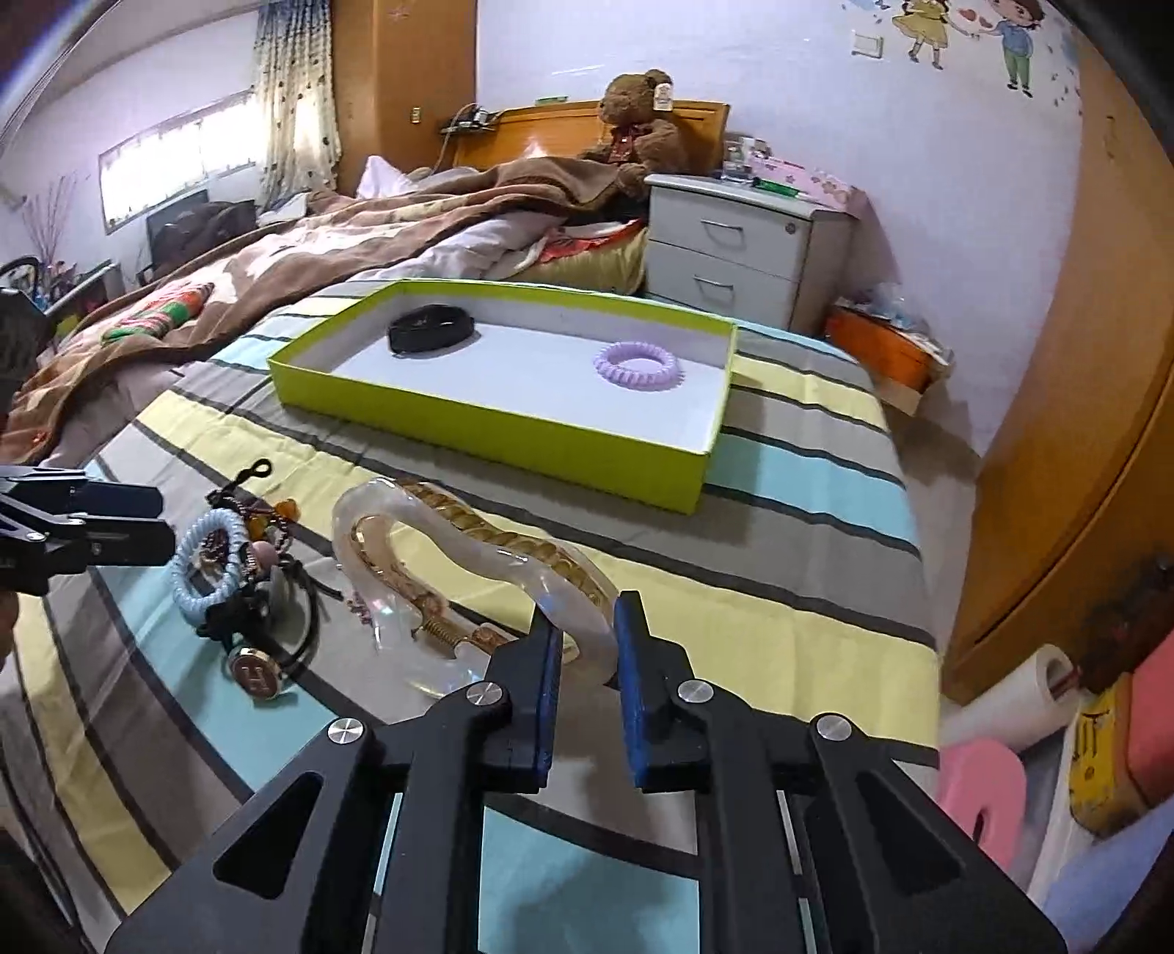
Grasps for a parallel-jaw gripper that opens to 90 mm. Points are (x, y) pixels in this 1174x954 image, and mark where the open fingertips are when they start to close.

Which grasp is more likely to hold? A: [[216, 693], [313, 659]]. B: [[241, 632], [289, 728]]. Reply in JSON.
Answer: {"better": "A", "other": "blocked"}

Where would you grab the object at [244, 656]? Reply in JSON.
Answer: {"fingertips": [[224, 705], [299, 641]]}

